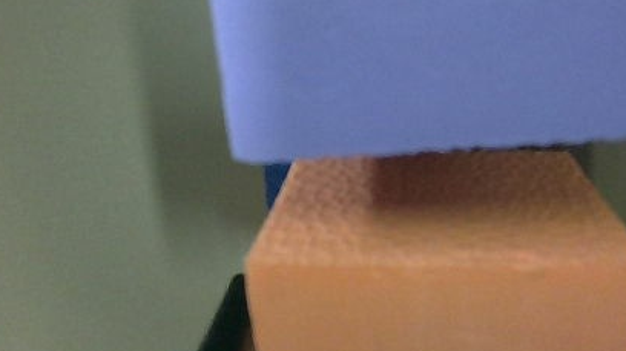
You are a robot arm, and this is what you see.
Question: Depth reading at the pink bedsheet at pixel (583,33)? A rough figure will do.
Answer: I can't see the pink bedsheet here.

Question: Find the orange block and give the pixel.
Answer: (450,344)

